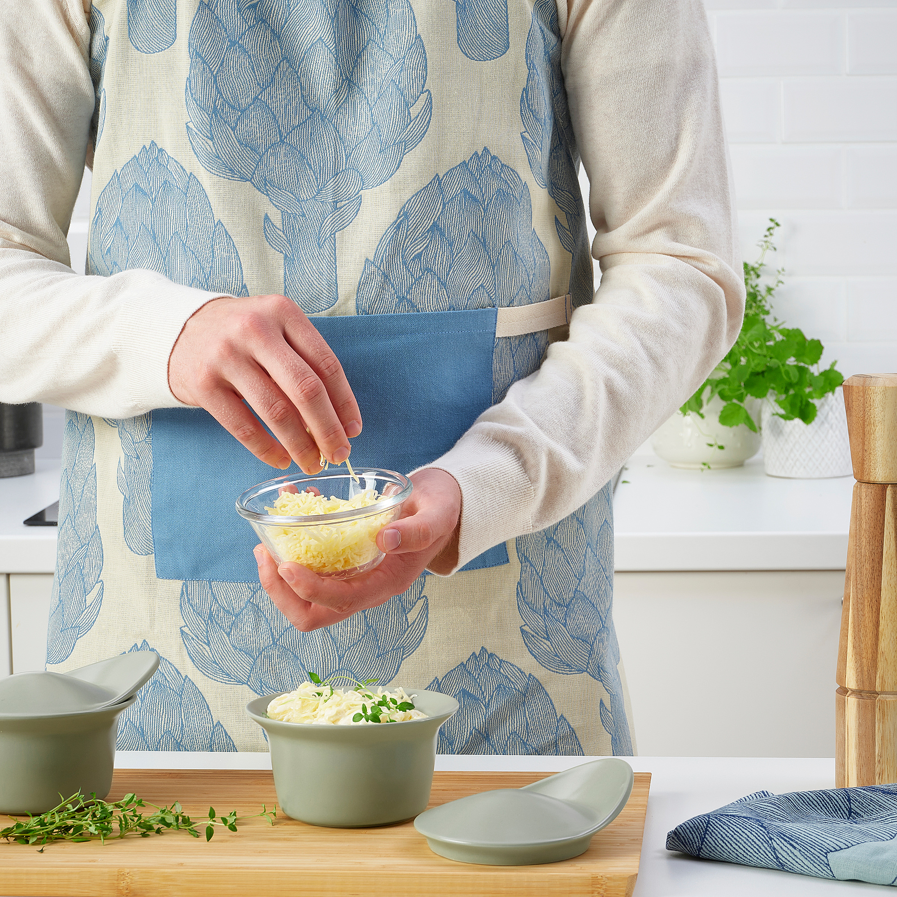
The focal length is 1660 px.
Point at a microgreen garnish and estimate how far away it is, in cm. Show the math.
Location: (366, 693)
Opposite edges: (306, 674), (411, 709)
Apparent span = √((411 − 306)² + (709 − 674)²) = 111 px
Real span ≈ 7.8 cm
Distance = focal length × real span / apparent span = 1660 × 7.8 / 111 = 116.6 cm
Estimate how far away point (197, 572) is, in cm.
144.8
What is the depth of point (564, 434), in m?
1.377
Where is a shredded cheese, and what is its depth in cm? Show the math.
Location: (342, 705)
Opposite edges: (269, 705), (425, 714)
Apparent span = √((425 − 269)² + (714 − 705)²) = 156 px
Real span ≈ 11.1 cm
Distance = focal length × real span / apparent span = 1660 × 11.1 / 156 = 118.1 cm
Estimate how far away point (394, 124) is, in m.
1.427
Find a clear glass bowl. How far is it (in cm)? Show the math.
Location: (332, 530)
Opposite edges: (253, 526), (398, 514)
Apparent span = √((398 − 253)² + (526 − 514)²) = 145 px
Real span ≈ 10.6 cm
Distance = focal length × real span / apparent span = 1660 × 10.6 / 145 = 121.4 cm
